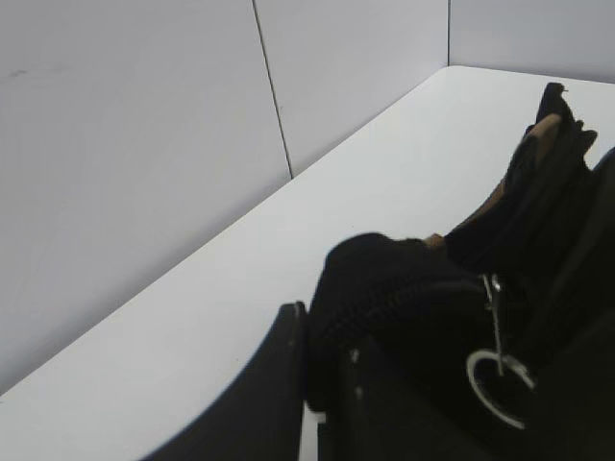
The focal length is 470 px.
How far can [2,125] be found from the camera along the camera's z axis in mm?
372
